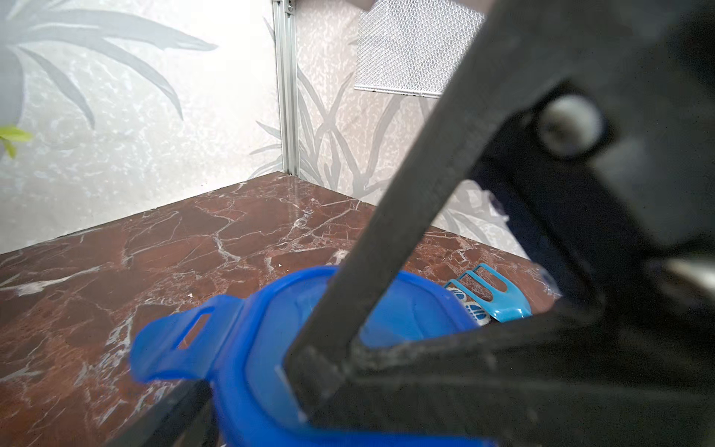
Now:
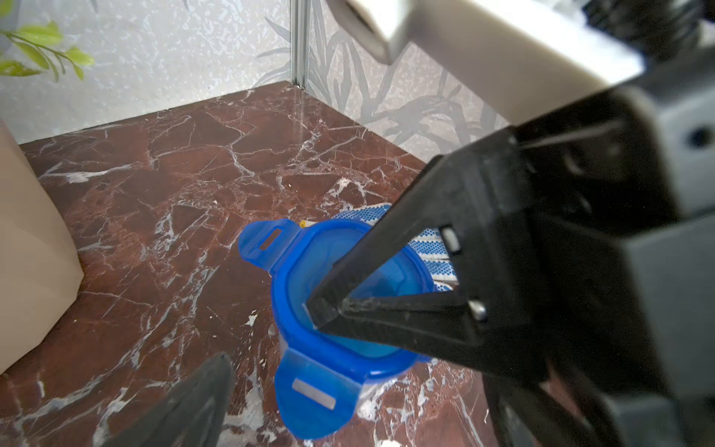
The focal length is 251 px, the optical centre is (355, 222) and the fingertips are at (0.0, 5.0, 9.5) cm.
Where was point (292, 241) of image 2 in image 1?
[235, 319]
